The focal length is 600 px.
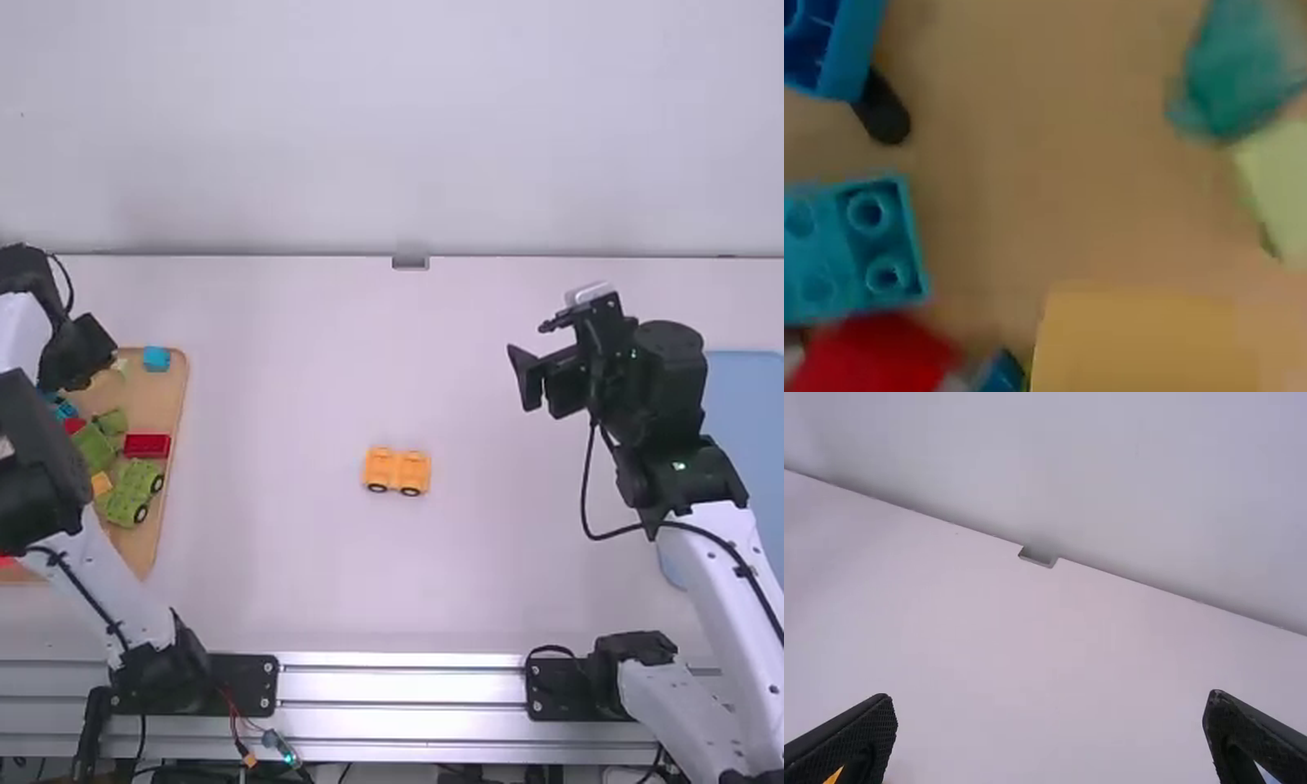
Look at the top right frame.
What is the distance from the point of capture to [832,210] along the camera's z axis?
151mm

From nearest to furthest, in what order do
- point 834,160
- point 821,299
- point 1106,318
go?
point 1106,318
point 821,299
point 834,160

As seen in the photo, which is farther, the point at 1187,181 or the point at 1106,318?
the point at 1187,181

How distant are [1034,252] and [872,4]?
0.072m

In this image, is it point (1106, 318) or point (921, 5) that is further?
point (921, 5)

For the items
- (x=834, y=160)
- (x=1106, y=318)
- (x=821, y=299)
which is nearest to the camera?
(x=1106, y=318)

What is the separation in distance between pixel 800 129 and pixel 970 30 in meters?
0.053

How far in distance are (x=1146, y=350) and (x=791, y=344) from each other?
4.74 inches

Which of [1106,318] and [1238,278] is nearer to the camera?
[1106,318]

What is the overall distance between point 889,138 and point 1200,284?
0.091m

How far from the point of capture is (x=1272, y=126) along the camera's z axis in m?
0.132

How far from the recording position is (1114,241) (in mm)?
165

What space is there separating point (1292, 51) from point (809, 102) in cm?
12.3

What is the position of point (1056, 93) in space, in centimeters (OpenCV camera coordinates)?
(0.3, -2.7, 16.3)

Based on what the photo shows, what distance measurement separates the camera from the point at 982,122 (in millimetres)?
166

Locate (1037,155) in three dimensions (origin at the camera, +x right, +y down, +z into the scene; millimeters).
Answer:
(-1, -11, 165)

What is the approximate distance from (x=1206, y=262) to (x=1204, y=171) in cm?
2.6

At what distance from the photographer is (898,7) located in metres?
0.166

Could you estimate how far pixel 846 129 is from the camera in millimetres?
172

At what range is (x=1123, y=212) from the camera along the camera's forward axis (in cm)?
16.4

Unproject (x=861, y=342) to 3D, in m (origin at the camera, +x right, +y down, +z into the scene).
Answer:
(-0.045, 0.036, 0.154)

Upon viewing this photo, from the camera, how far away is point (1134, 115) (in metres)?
0.161

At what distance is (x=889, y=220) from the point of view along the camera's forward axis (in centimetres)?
14.9
